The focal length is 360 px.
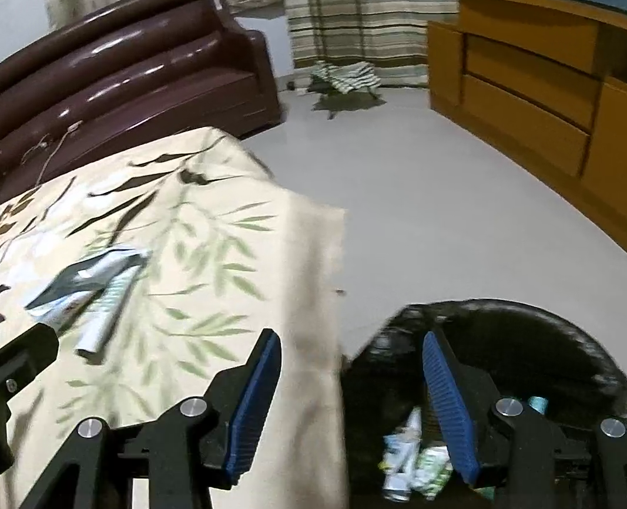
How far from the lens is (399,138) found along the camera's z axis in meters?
1.555

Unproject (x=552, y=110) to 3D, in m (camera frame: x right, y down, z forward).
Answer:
(0.781, -0.483, 0.941)

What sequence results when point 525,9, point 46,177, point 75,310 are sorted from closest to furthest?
point 75,310 → point 525,9 → point 46,177

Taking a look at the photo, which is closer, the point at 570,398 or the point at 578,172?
the point at 570,398

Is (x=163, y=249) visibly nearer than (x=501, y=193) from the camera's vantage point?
Yes

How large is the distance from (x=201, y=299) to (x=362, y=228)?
97.9 centimetres

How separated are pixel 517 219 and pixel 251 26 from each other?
2.006 m

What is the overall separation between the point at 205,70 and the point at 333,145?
0.948 m

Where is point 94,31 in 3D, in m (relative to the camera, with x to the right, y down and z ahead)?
(-1.327, -1.276, 1.534)

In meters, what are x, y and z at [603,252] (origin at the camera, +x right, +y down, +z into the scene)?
(0.884, -0.002, 0.851)

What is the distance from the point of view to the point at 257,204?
262 mm

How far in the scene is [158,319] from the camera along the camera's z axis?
197 millimetres

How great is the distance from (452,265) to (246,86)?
1.335 metres

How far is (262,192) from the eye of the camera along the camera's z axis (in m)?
0.273

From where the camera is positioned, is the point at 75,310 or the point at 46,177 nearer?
the point at 75,310

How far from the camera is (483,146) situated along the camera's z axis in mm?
1388

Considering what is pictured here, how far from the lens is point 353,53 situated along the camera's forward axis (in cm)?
183.7

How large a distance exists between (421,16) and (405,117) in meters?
0.658

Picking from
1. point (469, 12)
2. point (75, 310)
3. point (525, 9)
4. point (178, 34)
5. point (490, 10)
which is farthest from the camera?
point (178, 34)

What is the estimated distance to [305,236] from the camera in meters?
0.246

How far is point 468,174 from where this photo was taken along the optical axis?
4.148ft

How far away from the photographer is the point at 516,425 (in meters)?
0.064

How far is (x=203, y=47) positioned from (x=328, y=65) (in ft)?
2.479
